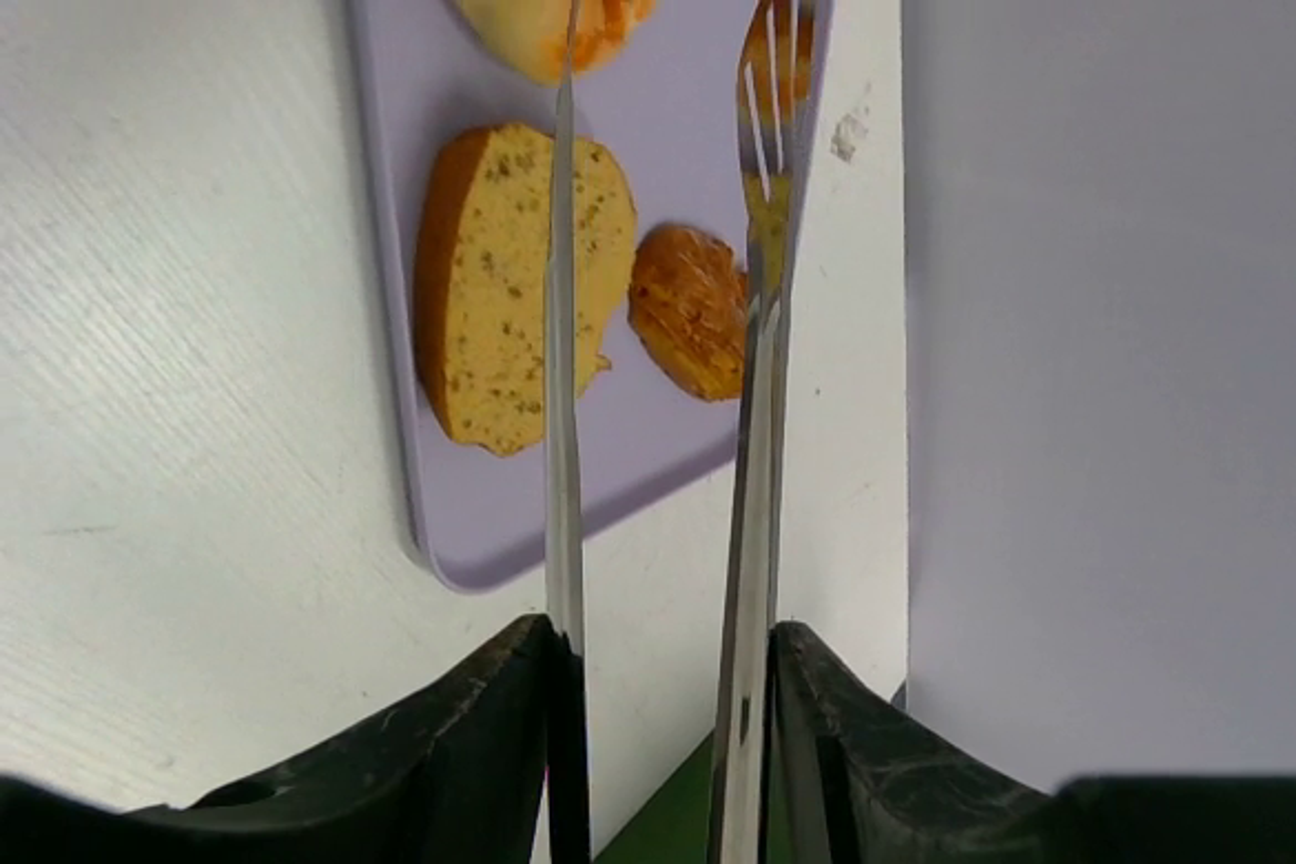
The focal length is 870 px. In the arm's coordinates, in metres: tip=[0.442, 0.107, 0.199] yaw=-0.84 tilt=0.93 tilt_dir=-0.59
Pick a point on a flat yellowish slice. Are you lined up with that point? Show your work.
Flat yellowish slice: at (499, 289)
Where the gripper would land, going straight down: (162, 349)
Offset right in the image ~ 0.093 m
Offset up in the image ~ -0.007 m (measured in the arm's xy plane; from this camera angle, the point appears above the landing spot)
Image right, in the arm's axes = (cos(yaw), sin(yaw)) = (cos(-0.84), sin(-0.84)) = (0.667, -0.745)
Image up, in the arm's axes = (-sin(yaw), cos(yaw)) = (0.745, 0.667)
Move = offset right * image right + offset up * image up = 0.093 * (0.667, -0.745) + (-0.007) * (0.745, 0.667) = (0.057, -0.074) m
Goal = tip + move = (0.442, 0.107) + (0.057, -0.074) = (0.499, 0.033) m
Distance to move = sqrt(0.057**2 + (-0.074)**2) = 0.093 m
Lined up (within 0.02 m)? 0.093 >= 0.02, so no
